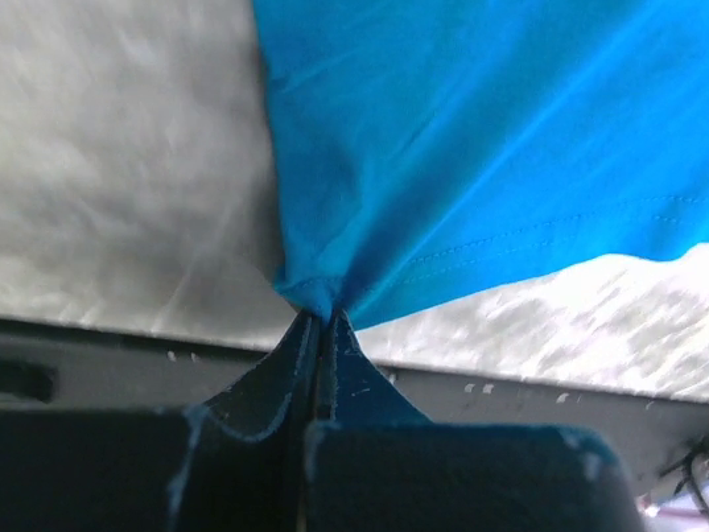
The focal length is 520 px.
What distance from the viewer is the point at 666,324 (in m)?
0.224

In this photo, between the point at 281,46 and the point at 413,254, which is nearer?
the point at 281,46

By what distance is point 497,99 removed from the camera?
11.6 cm

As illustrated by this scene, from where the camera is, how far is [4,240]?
108 millimetres

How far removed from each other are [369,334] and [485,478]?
0.138 metres

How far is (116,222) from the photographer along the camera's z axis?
0.112 metres

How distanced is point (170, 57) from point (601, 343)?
0.203 meters

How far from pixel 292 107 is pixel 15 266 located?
0.072m

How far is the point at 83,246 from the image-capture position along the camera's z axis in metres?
0.114

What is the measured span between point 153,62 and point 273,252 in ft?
0.181

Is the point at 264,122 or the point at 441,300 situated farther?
the point at 441,300

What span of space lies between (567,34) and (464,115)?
0.027m

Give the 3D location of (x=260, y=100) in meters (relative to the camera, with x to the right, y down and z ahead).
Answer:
(-0.019, -0.033, 0.101)

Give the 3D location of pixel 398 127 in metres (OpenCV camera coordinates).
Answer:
(0.010, -0.031, 0.114)

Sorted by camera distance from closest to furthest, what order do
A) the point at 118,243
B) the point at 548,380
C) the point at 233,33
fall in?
the point at 233,33 < the point at 118,243 < the point at 548,380

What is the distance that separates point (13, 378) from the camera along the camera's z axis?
133mm

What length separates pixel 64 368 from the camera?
0.140 meters

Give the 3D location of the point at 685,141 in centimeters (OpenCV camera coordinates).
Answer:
(9.3, -3.5, 14.5)

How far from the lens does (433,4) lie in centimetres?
9.8

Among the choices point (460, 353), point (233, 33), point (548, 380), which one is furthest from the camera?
point (548, 380)

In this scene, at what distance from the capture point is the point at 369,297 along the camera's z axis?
0.145 meters

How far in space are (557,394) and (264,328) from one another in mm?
159

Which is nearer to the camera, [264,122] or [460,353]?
[264,122]
